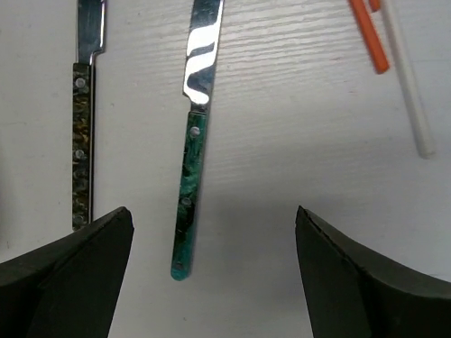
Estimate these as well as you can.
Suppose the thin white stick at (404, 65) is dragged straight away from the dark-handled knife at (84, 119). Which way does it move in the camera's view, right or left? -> right
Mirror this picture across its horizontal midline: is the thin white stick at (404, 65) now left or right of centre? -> right
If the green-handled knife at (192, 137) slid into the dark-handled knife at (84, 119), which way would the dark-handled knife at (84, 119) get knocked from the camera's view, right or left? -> left
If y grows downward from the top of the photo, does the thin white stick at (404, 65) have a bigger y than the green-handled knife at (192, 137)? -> no
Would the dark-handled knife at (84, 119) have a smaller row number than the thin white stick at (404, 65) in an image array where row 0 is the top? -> no
